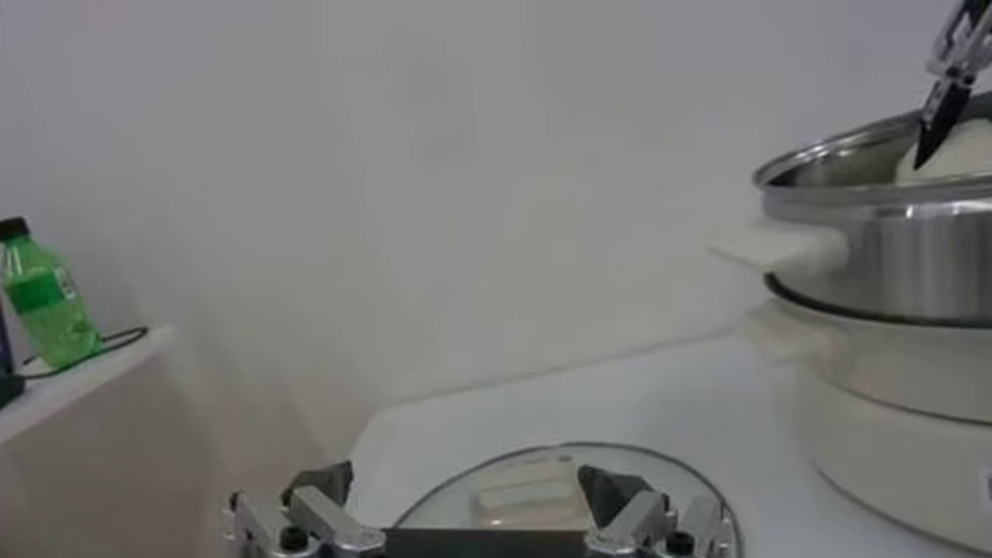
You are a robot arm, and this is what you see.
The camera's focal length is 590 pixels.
Need to know the nearer one: the cover or the green bottle.

the cover

How long would the green bottle be if I held it up to a ruler?

16.7 centimetres

Estimate, in the real 3D scene, the distance from the green bottle at pixel (47,295) to the cover at pixel (551,491).

56.7 centimetres

Find the depth of the steamer.

29.5 centimetres

